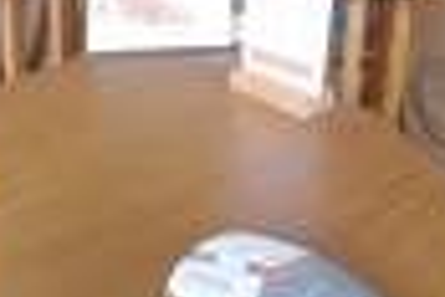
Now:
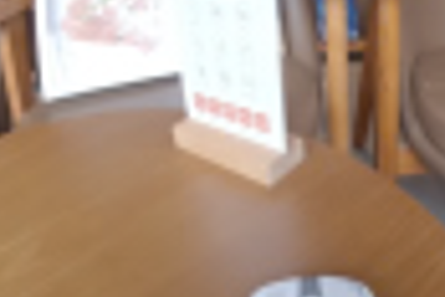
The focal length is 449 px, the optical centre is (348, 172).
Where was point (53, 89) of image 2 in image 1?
[95, 44]
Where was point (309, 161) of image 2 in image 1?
[335, 109]
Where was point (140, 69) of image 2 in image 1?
[176, 37]
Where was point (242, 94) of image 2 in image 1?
[294, 49]
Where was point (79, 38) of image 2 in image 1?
[124, 2]
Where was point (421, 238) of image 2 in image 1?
[417, 165]
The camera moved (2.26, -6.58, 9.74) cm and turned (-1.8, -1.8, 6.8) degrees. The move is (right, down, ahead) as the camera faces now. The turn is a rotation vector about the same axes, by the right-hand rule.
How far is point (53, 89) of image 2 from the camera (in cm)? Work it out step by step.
Match in image 1: (95, 44)
Lens distortion: too large to triangulate
Estimated depth ~ 62.5 cm
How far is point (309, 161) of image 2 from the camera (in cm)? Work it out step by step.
Match in image 1: (335, 109)
Lens distortion: small
Corrected for the turn = (335, 109) rotated by (1.8, 1.8, -6.8) degrees = (341, 96)
Disparity in y = 96 - 161 = -65 px
Pixels from centre = 96 - 172 = -76 px
Depth = (focal length * move down - pixels from centre * move ahead) / disparity = (449 * (-6.58) - (-76) * 9.74) / (-65) = (-2954.42 - (-740.24)) / (-65) = -2214.18 / (-65) = 34.1 cm
